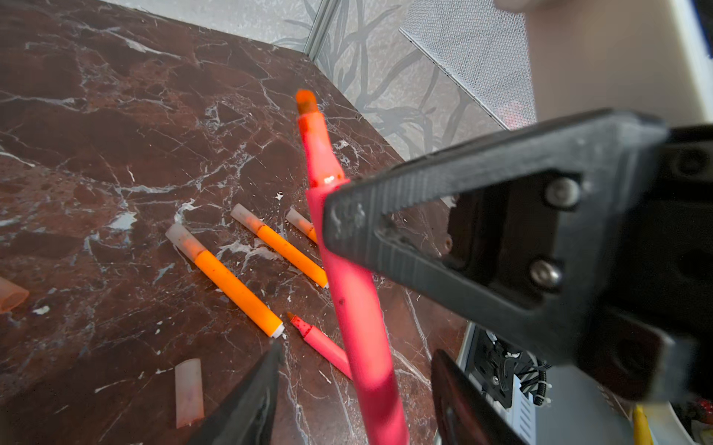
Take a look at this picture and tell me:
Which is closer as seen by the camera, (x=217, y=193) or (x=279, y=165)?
(x=217, y=193)

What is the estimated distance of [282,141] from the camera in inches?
16.30

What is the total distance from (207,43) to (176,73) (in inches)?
5.64

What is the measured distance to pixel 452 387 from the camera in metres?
0.072

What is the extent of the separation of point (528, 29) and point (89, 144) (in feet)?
1.168

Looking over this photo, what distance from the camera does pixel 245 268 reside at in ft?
0.832

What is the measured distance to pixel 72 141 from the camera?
0.236m

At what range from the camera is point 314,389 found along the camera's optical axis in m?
0.223

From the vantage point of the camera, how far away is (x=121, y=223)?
21.8cm

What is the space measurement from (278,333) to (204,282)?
3.16 inches

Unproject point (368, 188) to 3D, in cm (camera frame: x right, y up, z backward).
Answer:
(0.3, 0.8, -6.9)

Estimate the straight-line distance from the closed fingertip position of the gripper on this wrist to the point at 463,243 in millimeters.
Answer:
62

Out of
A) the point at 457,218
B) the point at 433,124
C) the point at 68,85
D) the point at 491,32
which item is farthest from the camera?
the point at 433,124

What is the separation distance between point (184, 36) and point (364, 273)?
0.569m

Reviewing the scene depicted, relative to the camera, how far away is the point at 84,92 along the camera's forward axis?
0.272m

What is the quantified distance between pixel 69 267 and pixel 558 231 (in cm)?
29.0

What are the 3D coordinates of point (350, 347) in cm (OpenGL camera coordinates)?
(-0.2, -3.9, -8.2)

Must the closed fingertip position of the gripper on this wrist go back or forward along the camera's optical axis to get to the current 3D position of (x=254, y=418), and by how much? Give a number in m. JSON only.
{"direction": "back", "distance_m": 0.024}

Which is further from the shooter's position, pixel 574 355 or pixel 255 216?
pixel 255 216

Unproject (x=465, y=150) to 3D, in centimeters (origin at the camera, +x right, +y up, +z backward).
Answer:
(3.0, 1.8, -6.8)

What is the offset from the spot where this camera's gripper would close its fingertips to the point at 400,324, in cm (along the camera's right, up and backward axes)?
(5.8, -7.2, -22.5)

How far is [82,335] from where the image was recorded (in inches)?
6.58

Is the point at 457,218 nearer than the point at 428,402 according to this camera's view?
Yes

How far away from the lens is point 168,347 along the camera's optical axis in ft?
0.613

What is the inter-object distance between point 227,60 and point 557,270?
22.77 inches

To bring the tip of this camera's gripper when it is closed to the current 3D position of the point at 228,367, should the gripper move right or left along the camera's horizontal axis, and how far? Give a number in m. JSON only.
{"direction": "left", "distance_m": 0.100}

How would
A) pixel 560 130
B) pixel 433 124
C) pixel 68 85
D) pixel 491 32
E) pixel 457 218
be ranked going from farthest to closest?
1. pixel 433 124
2. pixel 491 32
3. pixel 68 85
4. pixel 457 218
5. pixel 560 130
